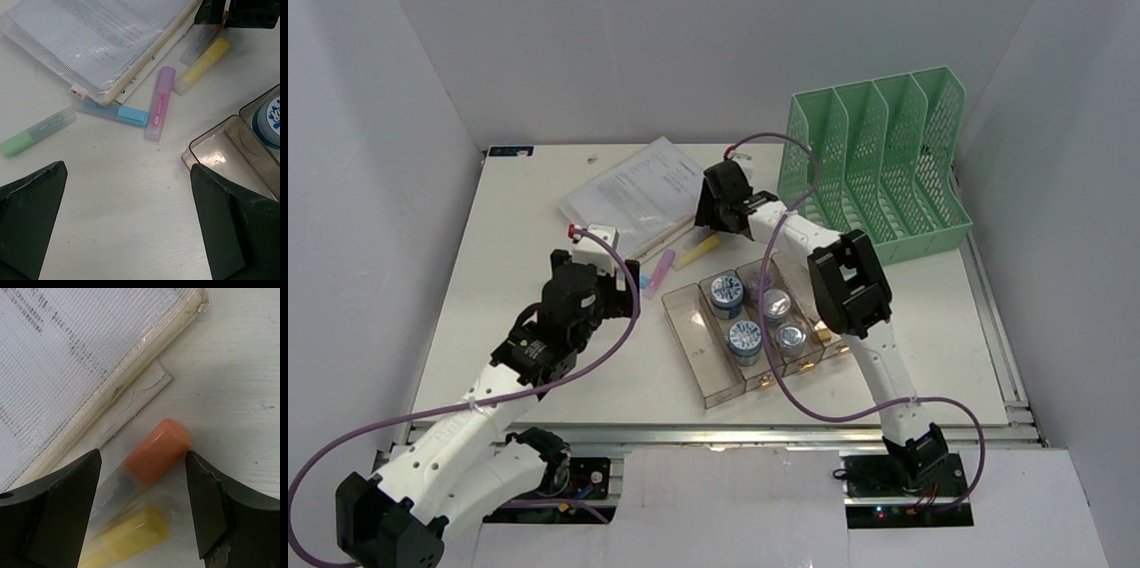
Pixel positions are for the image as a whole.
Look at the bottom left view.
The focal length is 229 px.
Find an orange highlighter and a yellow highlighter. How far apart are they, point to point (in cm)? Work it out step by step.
Orange highlighter: pixel (154, 451), depth ~ 13.5 cm
Yellow highlighter: pixel (129, 535), depth ~ 14.7 cm
Gap across the image ~ 5.8 cm
Depth gap = 14.7 - 13.5 = 1.2 cm
Straight-line distance = sqrt(gap across the image**2 + depth gap**2) = sqrt(5.8**2 + 1.2**2) = 5.9 cm
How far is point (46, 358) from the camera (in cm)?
15.6
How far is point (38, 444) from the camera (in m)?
0.164
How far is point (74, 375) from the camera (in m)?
0.152
